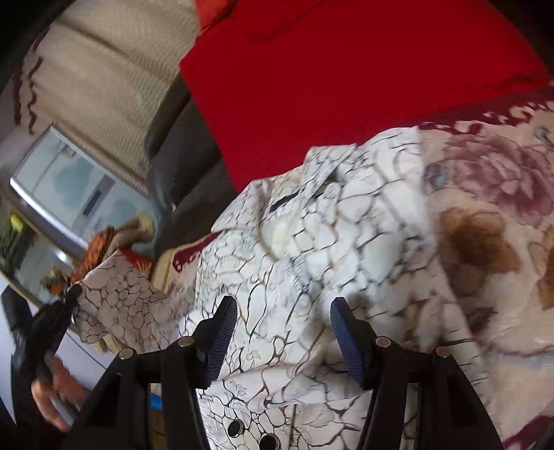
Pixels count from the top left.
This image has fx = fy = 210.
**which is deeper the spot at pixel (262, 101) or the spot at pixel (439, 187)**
spot at pixel (262, 101)

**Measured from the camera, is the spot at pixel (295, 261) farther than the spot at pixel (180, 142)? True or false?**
false

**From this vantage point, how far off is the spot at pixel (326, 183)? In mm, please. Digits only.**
242

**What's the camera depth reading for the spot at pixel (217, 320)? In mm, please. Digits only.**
93

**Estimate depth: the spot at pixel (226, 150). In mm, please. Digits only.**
474

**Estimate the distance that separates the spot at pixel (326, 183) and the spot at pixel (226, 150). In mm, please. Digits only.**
333

